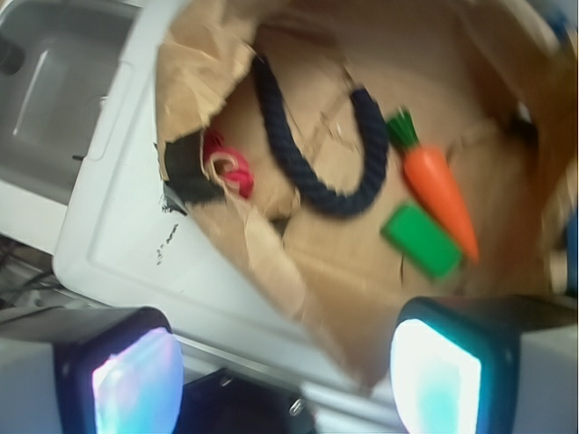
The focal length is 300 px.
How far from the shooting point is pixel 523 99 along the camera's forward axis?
7.61 inches

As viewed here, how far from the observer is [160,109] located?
12.9 cm

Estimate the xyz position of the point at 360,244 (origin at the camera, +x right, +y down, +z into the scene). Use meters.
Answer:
(0.068, 0.018, 0.238)

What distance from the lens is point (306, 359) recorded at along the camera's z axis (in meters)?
0.241

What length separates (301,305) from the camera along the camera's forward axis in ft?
0.386

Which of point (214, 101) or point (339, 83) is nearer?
point (214, 101)

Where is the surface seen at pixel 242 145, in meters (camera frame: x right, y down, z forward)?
(-0.025, -0.060, 0.233)

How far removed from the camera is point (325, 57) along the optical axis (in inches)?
9.22

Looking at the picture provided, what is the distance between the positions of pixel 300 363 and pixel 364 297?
0.247 feet

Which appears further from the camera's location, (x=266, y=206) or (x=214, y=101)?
(x=266, y=206)

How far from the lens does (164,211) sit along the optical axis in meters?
0.237

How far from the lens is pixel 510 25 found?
0.162 m

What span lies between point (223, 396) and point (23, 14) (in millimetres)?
407

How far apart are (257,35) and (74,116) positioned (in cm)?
19.9

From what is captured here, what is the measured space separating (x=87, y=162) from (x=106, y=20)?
0.468 ft

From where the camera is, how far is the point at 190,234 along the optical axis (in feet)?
0.781

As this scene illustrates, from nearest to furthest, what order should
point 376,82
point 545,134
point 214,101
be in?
point 214,101 < point 545,134 < point 376,82

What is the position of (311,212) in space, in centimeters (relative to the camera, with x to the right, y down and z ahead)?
(2.9, -0.7, 23.6)

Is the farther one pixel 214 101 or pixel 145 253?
pixel 145 253

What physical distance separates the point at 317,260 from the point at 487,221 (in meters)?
0.146

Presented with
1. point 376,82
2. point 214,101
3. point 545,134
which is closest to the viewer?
point 214,101

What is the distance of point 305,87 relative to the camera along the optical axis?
235 mm

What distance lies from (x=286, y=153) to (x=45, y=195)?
0.710 feet
